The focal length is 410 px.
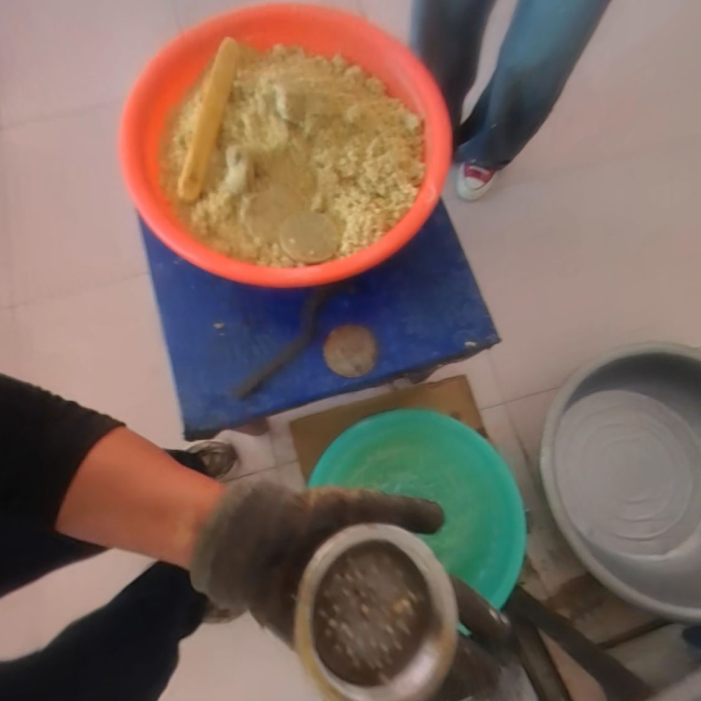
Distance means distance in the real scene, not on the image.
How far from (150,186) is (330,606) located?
55.5 centimetres

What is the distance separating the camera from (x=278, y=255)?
0.55 meters

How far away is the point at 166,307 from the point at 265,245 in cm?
28.0

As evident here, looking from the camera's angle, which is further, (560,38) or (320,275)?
(560,38)

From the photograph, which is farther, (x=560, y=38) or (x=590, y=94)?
(x=590, y=94)

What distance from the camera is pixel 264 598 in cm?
29.1

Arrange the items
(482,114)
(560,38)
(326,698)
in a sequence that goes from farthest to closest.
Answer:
1. (482,114)
2. (560,38)
3. (326,698)

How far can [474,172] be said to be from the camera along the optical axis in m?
1.17

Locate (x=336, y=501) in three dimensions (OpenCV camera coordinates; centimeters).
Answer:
(-1.1, 11.4, 31.4)

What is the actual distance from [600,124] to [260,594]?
1451 mm

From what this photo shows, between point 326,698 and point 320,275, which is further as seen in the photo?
point 320,275

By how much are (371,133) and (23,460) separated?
527 millimetres

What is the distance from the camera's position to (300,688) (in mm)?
1008

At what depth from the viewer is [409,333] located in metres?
0.67

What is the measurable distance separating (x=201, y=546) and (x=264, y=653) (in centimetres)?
98.3

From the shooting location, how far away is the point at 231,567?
29.8 centimetres

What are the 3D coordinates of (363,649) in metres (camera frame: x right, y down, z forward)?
(0.009, 0.197, 0.273)

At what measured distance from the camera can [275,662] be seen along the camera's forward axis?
104.1 centimetres

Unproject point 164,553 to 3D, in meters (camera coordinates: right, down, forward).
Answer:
(-0.141, 0.154, 0.315)

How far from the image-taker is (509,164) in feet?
3.98

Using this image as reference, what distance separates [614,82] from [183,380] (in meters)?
1.30

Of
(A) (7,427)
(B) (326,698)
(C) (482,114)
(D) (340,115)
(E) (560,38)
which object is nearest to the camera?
(B) (326,698)

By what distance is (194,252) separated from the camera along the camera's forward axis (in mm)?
524
